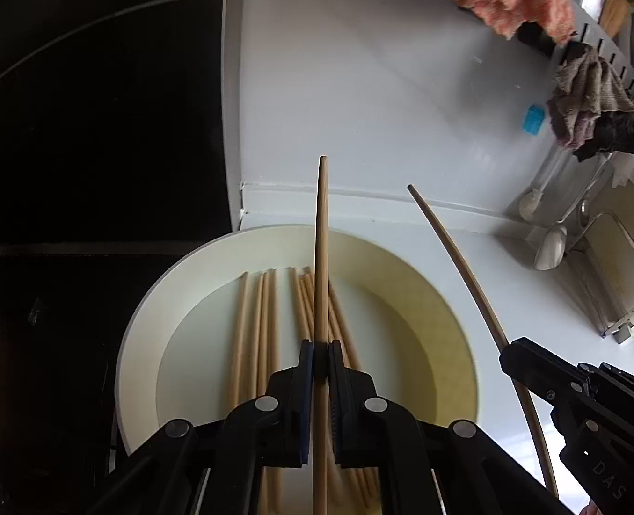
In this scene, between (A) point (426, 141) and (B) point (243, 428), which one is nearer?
(B) point (243, 428)

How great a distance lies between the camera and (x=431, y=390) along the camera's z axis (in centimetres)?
24.0

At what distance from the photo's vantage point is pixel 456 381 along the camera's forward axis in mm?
215

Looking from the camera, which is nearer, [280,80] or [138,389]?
[138,389]

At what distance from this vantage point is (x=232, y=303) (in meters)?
0.276

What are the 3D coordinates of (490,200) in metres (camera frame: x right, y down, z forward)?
(0.293, -0.101, 0.419)

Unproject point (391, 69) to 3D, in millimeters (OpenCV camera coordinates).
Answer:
(84, -218, 272)

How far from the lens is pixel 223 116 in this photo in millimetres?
231

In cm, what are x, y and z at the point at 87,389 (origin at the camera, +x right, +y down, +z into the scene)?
(-24.2, 13.3, 20.3)

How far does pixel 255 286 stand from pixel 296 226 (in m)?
0.075

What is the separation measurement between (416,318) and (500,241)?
0.309 m

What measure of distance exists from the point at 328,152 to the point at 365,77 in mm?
112

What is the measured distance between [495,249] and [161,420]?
1.742ft

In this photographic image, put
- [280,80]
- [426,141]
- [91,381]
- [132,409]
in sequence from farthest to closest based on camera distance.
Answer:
[426,141]
[280,80]
[91,381]
[132,409]

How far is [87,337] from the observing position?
0.243m

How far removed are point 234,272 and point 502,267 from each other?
0.411m

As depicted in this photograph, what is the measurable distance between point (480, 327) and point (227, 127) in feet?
1.237

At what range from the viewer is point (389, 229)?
0.419 m

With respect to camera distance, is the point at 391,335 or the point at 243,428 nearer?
the point at 243,428

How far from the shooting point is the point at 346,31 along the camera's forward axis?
23.8 centimetres

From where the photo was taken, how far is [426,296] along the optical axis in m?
0.260

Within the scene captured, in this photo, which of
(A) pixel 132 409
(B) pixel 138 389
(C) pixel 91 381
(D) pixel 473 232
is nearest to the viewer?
(A) pixel 132 409

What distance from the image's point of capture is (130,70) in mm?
177
